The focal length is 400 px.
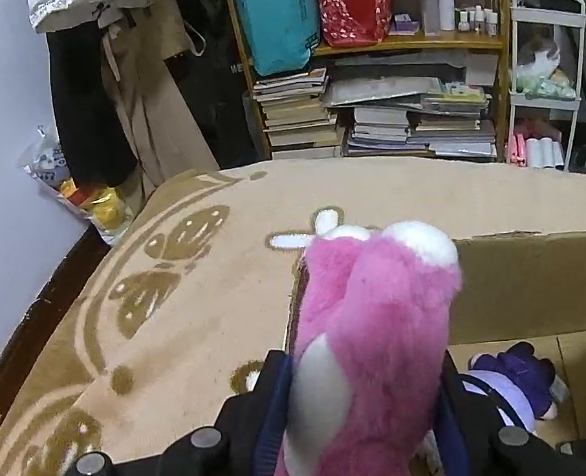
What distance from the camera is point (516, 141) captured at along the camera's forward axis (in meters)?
1.01

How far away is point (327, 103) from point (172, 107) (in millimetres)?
424

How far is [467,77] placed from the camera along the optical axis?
96.8 centimetres

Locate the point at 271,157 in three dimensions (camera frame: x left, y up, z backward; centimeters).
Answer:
(6.8, 23.9, -117.4)

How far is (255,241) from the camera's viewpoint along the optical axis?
412mm

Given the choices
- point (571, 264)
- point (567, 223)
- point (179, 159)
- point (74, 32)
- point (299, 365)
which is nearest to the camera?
point (299, 365)

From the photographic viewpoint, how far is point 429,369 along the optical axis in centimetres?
8.8

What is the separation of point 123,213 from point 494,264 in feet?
3.59

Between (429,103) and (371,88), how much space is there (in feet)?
0.54

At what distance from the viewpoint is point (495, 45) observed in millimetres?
825

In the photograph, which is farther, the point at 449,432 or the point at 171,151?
the point at 171,151

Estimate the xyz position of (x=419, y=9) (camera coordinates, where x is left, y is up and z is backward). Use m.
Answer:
(-0.321, 0.639, -0.933)

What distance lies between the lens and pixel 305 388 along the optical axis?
9.8 centimetres

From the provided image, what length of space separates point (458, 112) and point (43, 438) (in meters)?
1.12

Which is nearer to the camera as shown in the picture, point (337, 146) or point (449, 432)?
point (449, 432)

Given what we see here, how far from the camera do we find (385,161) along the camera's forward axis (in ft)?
1.60

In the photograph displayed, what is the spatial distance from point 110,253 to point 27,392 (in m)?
0.22

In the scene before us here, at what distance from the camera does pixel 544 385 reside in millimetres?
198

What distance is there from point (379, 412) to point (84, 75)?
3.401 ft

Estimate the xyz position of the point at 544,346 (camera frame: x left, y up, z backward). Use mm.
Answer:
(-182, -79, -241)

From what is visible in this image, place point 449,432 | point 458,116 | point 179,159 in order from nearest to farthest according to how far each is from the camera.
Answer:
point 449,432 < point 458,116 < point 179,159

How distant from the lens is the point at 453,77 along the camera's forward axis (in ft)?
3.24

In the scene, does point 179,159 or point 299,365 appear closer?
point 299,365
